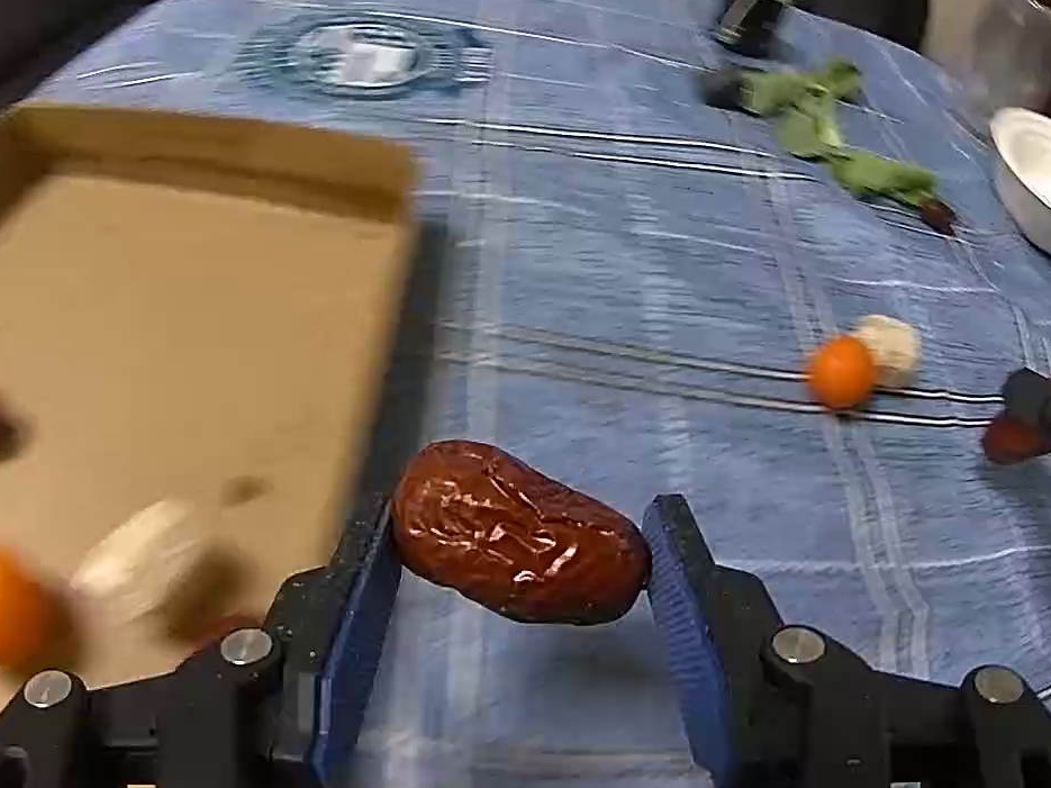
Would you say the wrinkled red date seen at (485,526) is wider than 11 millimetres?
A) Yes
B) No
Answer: A
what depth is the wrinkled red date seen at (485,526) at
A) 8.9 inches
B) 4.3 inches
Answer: B
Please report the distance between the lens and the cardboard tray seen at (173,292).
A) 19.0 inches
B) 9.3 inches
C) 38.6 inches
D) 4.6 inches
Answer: B
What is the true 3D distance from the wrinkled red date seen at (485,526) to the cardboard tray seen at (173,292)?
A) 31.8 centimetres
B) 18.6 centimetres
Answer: B
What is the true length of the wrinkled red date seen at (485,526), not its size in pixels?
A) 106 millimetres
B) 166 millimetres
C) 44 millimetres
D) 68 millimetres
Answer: C
